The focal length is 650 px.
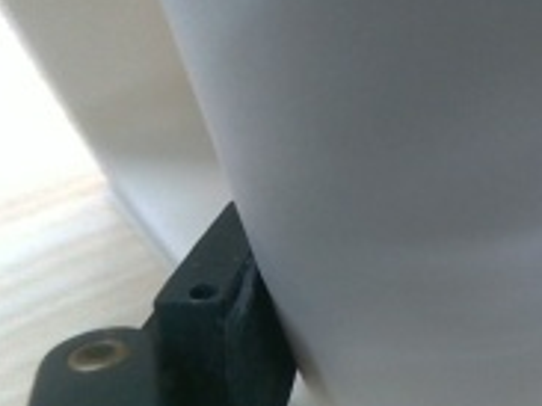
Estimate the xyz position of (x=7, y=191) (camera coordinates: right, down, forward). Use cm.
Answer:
(-6.2, -0.3, 17.4)

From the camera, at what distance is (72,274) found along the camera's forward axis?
155mm

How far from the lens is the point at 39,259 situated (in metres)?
0.160

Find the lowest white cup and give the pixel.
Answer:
(496, 131)

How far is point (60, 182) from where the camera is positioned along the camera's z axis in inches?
6.80

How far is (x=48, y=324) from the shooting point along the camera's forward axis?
0.149m

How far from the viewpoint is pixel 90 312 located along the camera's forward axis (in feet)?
0.475

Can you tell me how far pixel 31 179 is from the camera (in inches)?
6.87

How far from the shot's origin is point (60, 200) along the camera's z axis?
0.555 ft

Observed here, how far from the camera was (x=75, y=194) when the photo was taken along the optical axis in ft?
0.556
